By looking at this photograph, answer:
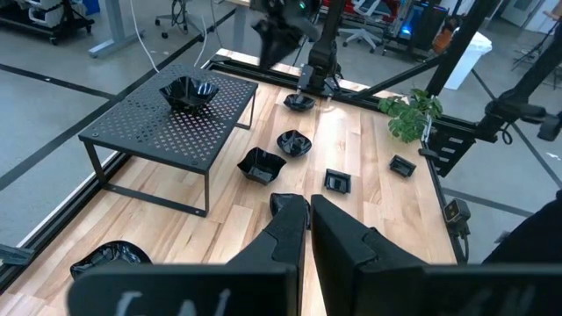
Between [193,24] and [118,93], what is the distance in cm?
140.9

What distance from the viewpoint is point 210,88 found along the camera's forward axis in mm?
575

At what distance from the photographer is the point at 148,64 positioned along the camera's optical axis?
8.322 ft

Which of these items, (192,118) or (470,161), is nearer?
(192,118)

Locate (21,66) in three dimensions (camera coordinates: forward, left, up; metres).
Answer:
(2.174, 2.021, 0.728)

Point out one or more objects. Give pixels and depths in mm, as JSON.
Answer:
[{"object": "small green plant", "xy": [413, 115], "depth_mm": 808}]

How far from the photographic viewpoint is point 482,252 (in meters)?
1.717

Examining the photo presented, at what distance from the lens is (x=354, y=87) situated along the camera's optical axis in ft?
3.398

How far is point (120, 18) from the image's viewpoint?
2.560 m

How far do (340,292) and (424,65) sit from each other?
0.935m

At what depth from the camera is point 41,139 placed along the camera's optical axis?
169.5 cm

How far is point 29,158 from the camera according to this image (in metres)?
1.577

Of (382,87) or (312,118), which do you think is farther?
(382,87)

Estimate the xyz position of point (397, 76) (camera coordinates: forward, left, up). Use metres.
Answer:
(0.885, -0.357, 0.262)

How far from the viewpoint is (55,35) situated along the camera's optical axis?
7.955ft

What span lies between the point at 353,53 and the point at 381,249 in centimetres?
385.3

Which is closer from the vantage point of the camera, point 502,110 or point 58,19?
point 502,110

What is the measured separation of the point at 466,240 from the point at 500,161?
247.9 cm
